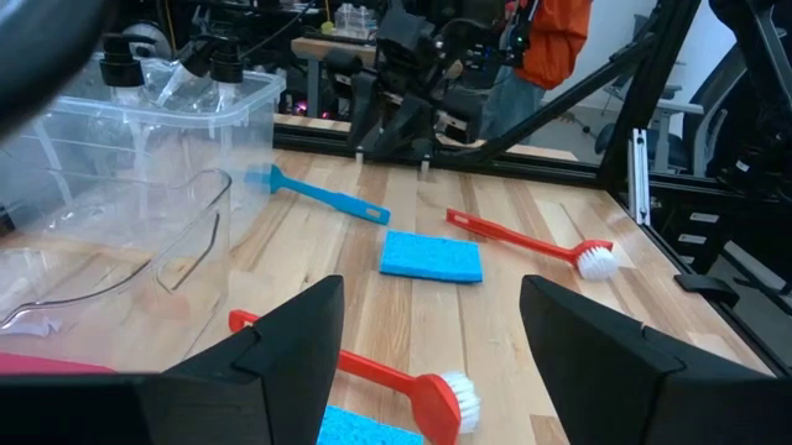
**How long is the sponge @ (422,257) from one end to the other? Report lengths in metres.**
I make the sponge @ (422,257) about 0.100 metres.

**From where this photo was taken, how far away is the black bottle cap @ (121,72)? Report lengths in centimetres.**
About 30.4 centimetres from the camera.

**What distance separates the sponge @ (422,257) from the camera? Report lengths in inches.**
16.0 inches or so.

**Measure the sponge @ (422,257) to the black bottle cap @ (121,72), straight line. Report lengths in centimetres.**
approx 29.9 centimetres

